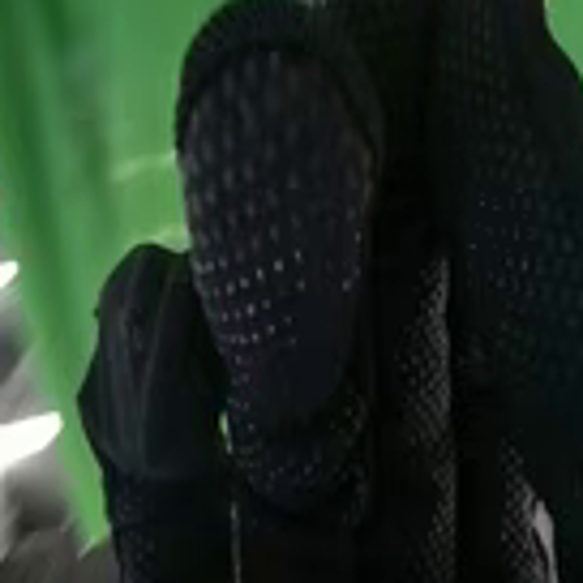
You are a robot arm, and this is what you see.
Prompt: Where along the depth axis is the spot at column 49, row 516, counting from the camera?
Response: Looking through the camera, the spot at column 49, row 516 is about 410.5 cm away.

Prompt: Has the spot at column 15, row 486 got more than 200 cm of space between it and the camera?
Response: Yes

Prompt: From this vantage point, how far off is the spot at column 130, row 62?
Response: The range from the camera to the spot at column 130, row 62 is 115.5 cm.

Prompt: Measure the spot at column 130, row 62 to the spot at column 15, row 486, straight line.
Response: Going straight from the spot at column 130, row 62 to the spot at column 15, row 486 covers 361.6 cm.

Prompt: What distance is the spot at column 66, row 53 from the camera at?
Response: The z-distance from the camera to the spot at column 66, row 53 is 112.0 cm.

